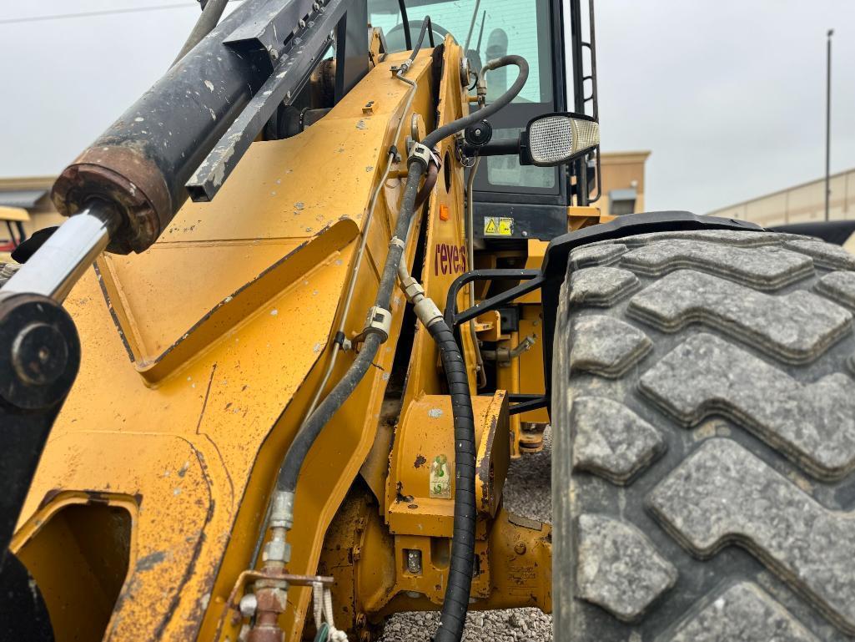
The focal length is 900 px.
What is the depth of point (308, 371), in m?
1.781
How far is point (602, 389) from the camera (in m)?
1.544
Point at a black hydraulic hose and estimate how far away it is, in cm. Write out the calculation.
Position in the image: (364, 353)
Endpoints: (292, 492), (422, 166)
Size in pixels = sqrt((422 - 292)^2 + (492 - 166)^2) = 351 px
True size ≈ 69.9 cm
Depth = focal length * true size / size in pixels = 900 * 69.9 / 351 = 179.2 cm
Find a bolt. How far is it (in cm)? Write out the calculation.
Position in the image: (39, 355)
Endpoints: (37, 385), (41, 323)
Size in pixels = sqrt((41 - 37)^2 + (385 - 323)^2) = 62 px
True size ≈ 9.3 cm
Depth = focal length * true size / size in pixels = 900 * 9.3 / 62 = 135.0 cm
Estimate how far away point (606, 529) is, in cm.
142.5
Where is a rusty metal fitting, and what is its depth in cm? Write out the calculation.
Position in the image: (120, 191)
Endpoints: (68, 165), (168, 223)
Size in pixels = sqrt((168 - 68)^2 + (223 - 165)^2) = 116 px
True size ≈ 20.8 cm
Depth = focal length * true size / size in pixels = 900 * 20.8 / 116 = 161.4 cm
